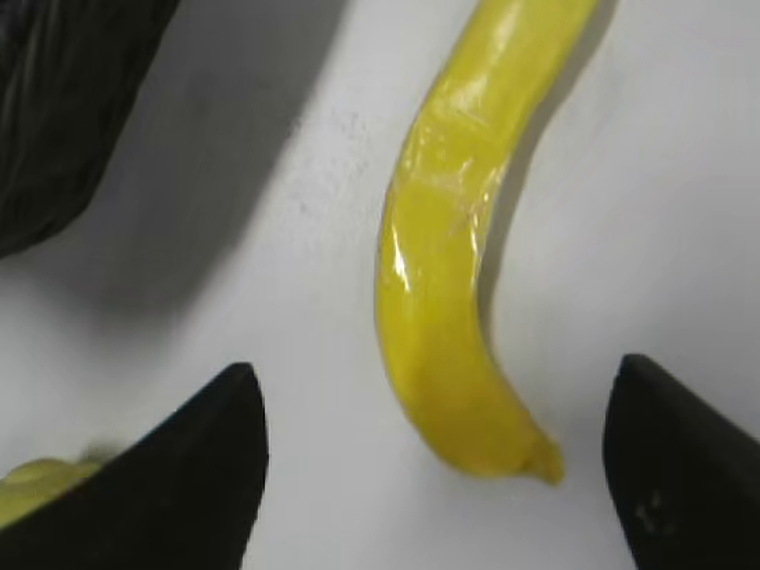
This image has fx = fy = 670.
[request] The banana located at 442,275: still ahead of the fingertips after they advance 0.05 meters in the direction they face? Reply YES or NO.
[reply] YES
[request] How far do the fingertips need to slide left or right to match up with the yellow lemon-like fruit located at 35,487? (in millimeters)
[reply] left by 124 millimeters
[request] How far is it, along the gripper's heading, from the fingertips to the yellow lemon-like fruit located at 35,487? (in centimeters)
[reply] 6.9 centimeters
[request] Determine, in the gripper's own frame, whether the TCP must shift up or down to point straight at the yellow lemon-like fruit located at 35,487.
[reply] down
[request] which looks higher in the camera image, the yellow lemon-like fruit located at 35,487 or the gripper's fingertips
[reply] the gripper's fingertips
